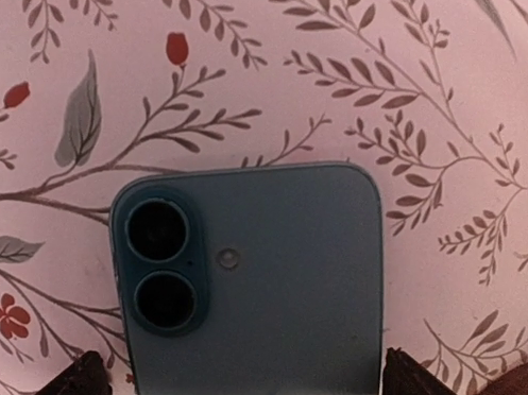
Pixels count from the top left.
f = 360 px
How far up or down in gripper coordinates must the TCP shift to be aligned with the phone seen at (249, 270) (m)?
0.029 m up
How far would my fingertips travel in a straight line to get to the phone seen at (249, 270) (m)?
0.031 m
